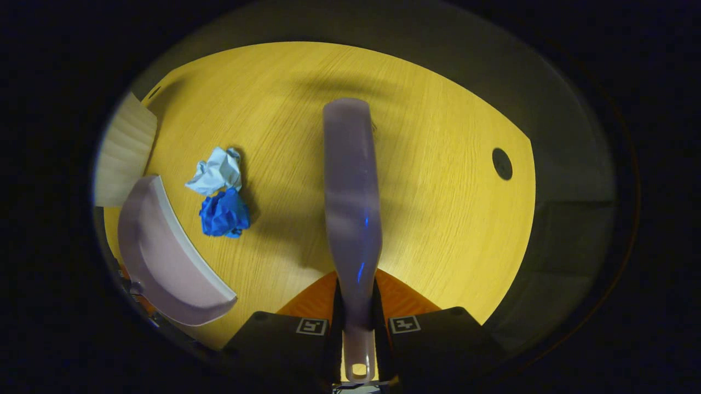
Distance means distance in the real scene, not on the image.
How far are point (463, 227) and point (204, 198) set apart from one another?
0.277 meters

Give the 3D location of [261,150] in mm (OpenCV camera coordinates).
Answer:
(-87, -56, 147)

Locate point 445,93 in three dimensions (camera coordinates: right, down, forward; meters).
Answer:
(0.133, -0.174, 0.176)

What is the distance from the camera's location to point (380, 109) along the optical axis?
16.4 cm

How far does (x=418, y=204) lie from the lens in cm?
15.8

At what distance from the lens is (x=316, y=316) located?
0.234 ft

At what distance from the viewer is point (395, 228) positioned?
15.5 cm

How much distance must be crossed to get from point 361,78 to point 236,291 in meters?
0.314

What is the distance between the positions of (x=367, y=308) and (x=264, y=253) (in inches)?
4.16

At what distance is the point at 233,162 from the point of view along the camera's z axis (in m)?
0.125

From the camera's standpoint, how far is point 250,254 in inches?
5.47

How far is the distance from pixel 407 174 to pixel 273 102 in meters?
0.171

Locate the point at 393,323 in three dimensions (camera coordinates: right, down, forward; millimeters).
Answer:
(19, 64, 61)

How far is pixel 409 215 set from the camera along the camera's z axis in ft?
0.512

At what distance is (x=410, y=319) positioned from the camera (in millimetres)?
61

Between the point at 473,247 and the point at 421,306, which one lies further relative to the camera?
the point at 473,247

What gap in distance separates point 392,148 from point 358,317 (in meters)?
0.164

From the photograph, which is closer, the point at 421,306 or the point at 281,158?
the point at 421,306

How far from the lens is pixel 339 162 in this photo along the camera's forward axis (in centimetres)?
9.8

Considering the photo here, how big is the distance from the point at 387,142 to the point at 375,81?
0.102 m

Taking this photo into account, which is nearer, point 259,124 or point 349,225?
point 349,225
